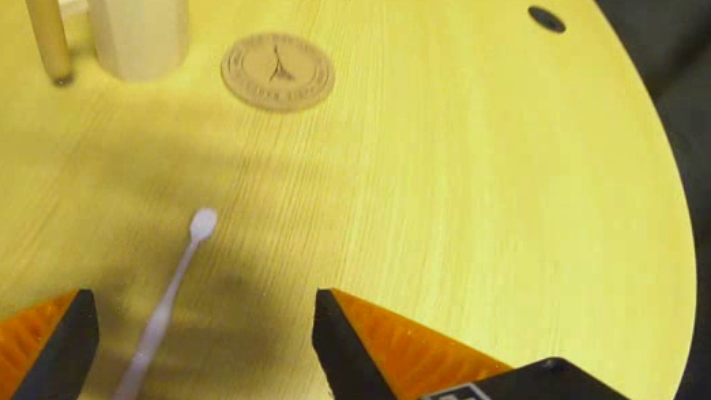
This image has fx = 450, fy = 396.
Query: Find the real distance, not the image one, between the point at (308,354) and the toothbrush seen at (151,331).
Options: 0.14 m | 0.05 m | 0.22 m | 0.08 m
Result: 0.08 m
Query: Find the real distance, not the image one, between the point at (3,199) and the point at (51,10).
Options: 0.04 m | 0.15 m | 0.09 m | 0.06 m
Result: 0.15 m
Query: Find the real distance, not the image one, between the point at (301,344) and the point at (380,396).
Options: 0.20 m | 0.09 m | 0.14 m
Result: 0.14 m
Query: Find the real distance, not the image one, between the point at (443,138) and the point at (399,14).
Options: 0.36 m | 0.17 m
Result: 0.17 m
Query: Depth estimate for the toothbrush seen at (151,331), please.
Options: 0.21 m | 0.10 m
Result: 0.21 m
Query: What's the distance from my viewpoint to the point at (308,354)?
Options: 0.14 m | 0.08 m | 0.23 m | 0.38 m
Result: 0.23 m
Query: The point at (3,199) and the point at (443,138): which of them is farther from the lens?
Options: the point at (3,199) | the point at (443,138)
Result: the point at (443,138)
